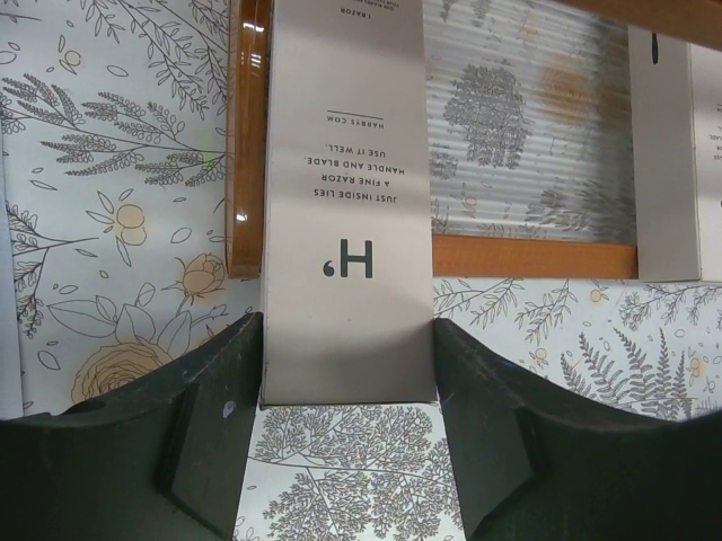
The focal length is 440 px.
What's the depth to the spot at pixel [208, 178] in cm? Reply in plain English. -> The spot at pixel [208, 178] is at a depth of 19.5 cm.
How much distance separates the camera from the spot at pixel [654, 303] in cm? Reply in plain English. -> The z-distance from the camera to the spot at pixel [654, 303] is 29.4 cm.
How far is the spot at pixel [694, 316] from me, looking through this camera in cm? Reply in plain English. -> The z-distance from the camera to the spot at pixel [694, 316] is 30.8 cm.
